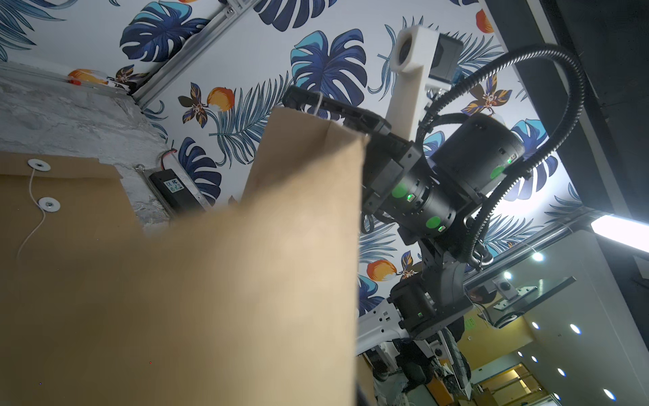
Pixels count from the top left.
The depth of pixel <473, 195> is 23.6 centimetres.
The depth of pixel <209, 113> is 72.1 centimetres.
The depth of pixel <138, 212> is 47.4 centimetres.
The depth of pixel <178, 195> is 57.0 centimetres.
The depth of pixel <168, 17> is 56.3 centimetres.
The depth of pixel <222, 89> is 70.5 centimetres.
